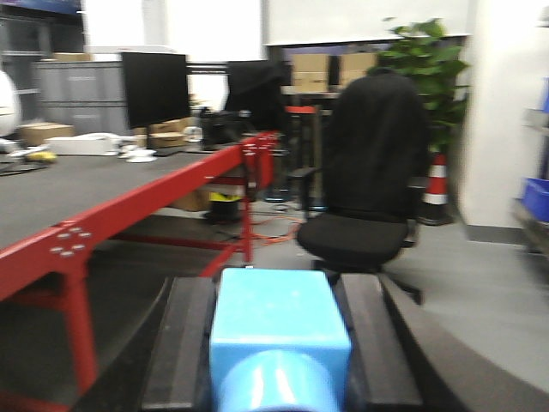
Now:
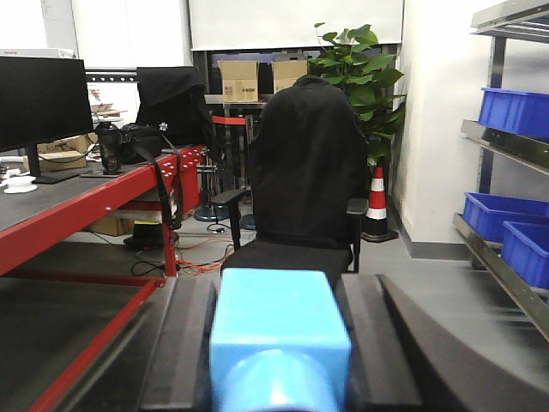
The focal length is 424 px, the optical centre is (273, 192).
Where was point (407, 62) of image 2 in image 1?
[471, 54]
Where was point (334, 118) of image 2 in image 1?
[400, 105]
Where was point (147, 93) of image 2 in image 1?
[235, 84]
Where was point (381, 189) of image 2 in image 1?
[441, 175]
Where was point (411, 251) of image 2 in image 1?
[468, 234]
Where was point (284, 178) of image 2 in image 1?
[352, 159]
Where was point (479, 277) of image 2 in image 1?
[535, 260]
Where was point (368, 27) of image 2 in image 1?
[435, 20]
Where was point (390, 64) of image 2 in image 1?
[455, 56]
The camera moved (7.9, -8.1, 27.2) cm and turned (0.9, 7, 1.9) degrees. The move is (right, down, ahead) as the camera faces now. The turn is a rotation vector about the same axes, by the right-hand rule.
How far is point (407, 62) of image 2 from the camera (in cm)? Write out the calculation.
Match in image 1: (471, 54)
Lens distortion: small
With the camera's turn undone = (471, 54) rotated by (-0.9, -7, -1.9) degrees = (406, 62)
Shift in x = 406 - 407 = -1 px, too small to triangulate
Depth: about 277.7 cm
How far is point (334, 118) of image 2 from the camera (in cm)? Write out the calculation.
Match in image 1: (400, 105)
Lens distortion: small
With the camera's turn undone = (400, 105) rotated by (-0.9, -7, -1.9) degrees = (342, 111)
Shift in x = 342 - 334 = 8 px, too small to triangulate
Depth: about 186.1 cm
